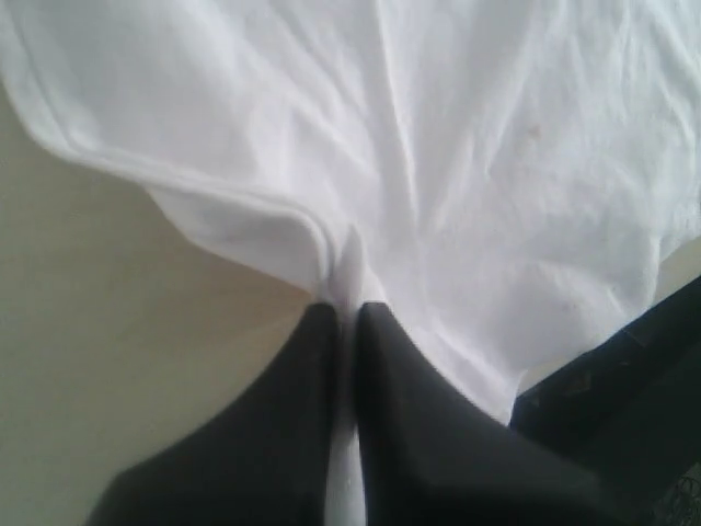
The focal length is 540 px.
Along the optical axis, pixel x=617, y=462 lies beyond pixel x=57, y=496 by 10.5 in.
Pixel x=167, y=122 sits 5.3 in from the camera.
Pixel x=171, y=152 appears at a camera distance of 5.4 in.
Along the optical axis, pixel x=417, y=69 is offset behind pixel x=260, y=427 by 4.1 in.
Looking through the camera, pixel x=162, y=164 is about 5.3 in away.
